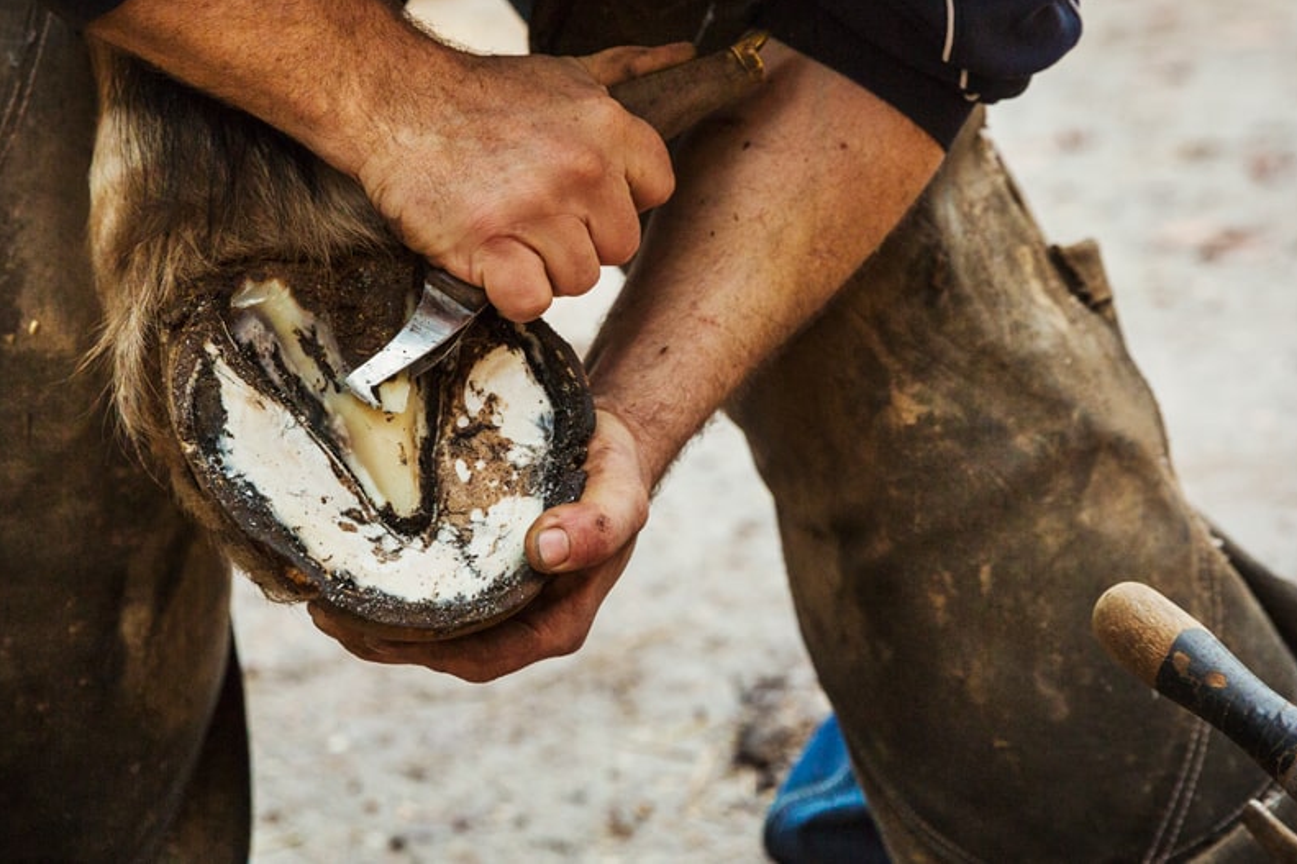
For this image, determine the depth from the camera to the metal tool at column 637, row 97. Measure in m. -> 0.919 metres.
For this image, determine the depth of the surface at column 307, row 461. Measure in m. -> 0.839 metres.
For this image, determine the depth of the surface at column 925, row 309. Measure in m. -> 1.010 metres.
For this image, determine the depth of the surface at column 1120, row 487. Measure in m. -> 1.019 metres.
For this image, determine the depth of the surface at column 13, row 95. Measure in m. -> 0.951 metres.
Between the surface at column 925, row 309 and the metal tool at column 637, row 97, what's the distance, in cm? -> 15.8 centimetres.
